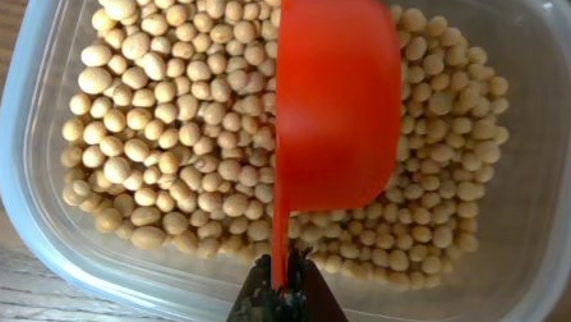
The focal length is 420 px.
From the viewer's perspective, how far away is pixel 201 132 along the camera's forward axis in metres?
0.129

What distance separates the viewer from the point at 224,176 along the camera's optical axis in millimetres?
130

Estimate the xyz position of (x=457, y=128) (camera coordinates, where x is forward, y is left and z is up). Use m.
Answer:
(0.144, -0.059, 0.011)

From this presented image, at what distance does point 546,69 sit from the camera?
0.132 m

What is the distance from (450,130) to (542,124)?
0.091 ft

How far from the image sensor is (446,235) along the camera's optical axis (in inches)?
5.74

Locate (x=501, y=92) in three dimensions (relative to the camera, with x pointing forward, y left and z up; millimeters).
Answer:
(143, -74, 23)

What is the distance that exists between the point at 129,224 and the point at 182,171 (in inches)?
0.85

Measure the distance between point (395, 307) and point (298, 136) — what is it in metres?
0.078

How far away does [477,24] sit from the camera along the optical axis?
0.137 meters

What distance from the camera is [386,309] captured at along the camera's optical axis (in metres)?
0.138

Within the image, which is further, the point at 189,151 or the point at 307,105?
the point at 189,151

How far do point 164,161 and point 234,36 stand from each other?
0.146 feet

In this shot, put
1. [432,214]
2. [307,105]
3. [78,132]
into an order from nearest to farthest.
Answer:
[307,105] < [78,132] < [432,214]

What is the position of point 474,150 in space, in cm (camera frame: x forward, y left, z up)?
(14.4, -6.5, 0.4)

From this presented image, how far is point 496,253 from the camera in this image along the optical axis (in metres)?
0.139

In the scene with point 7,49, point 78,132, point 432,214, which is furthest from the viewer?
point 7,49

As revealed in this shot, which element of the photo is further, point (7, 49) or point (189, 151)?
point (7, 49)

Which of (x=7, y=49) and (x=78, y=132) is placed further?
(x=7, y=49)

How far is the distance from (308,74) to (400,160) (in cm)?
6.4

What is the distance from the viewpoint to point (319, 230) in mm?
145

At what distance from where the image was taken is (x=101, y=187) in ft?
0.389
